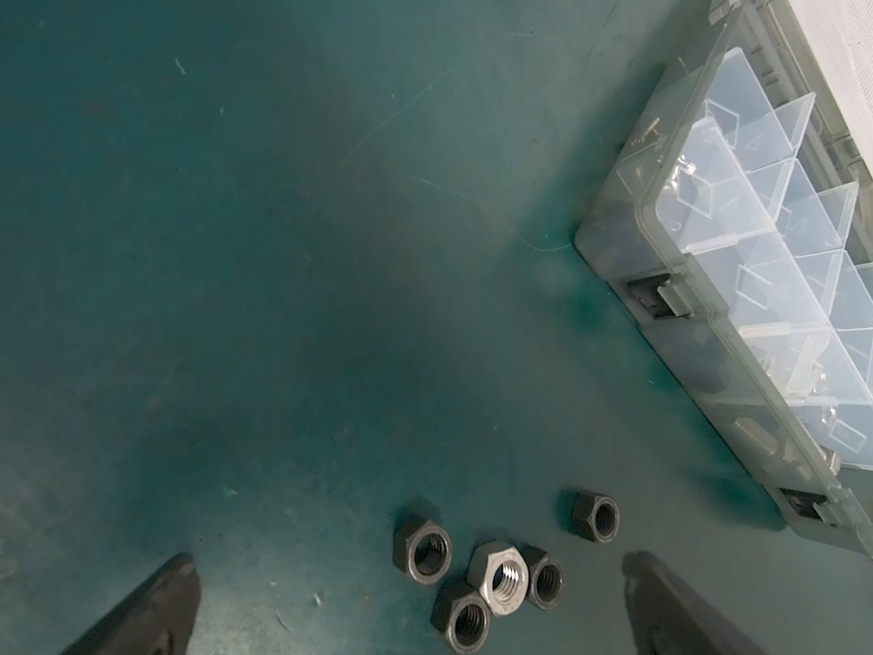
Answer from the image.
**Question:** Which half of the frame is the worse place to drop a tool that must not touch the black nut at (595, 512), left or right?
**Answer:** right

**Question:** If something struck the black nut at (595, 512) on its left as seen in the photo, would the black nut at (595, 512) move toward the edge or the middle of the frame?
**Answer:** the edge

